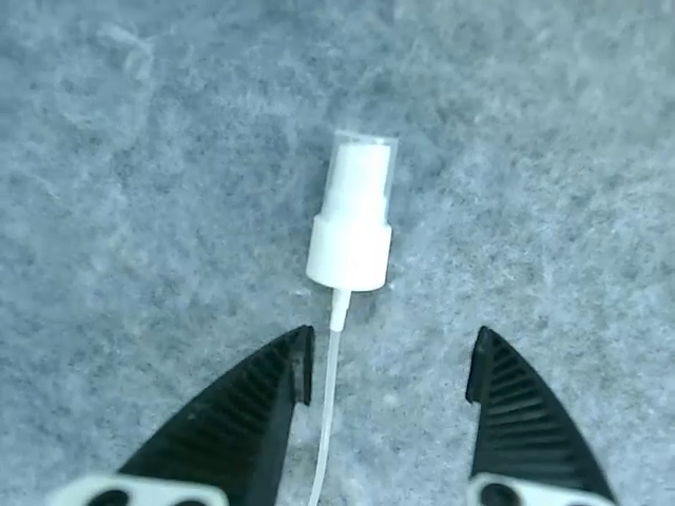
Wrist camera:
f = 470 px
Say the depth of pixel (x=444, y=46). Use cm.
roughly 12.7 cm
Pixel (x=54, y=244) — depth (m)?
roughly 0.144 m
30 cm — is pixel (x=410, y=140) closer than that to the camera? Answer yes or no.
yes
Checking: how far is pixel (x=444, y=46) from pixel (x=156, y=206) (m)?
roughly 0.092 m
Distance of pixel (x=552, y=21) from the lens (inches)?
roughly 4.9 in
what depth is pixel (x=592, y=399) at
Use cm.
roughly 15.8 cm
